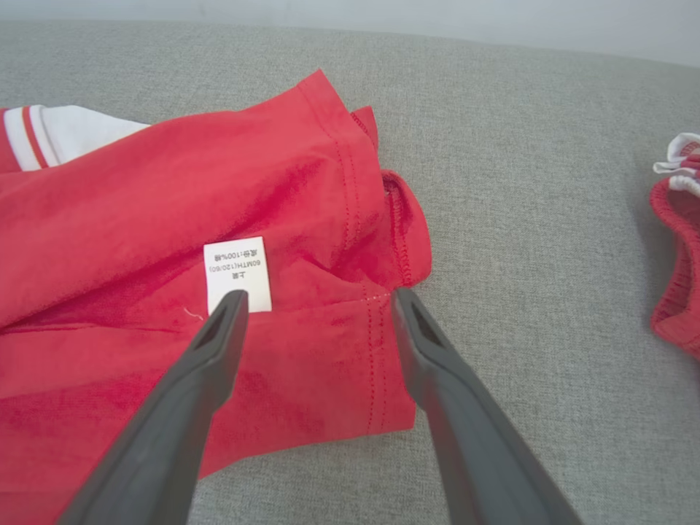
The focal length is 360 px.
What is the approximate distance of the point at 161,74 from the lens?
0.257 meters

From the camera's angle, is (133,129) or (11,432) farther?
(133,129)

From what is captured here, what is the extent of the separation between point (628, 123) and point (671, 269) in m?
0.113

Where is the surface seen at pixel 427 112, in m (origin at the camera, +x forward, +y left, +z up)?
(0.241, -0.051, 0.098)

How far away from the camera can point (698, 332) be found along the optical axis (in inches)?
6.13

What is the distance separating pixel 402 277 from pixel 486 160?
0.342 feet

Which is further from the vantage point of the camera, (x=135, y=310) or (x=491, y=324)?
(x=491, y=324)

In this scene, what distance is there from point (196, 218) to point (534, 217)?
0.178 m

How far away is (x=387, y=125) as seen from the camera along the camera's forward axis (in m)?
0.233

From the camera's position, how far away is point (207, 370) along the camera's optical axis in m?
0.077

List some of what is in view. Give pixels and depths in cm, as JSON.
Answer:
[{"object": "white care label", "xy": [237, 274], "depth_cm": 14.7}]

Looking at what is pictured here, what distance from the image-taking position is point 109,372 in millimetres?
133

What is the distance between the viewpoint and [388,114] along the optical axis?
0.239 m

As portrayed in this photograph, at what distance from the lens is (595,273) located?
0.190 metres

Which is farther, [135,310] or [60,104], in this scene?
[60,104]

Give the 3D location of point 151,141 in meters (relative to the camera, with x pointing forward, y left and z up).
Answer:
(0.169, 0.096, 0.059)

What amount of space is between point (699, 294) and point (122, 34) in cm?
41.9

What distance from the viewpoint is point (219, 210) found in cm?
15.4
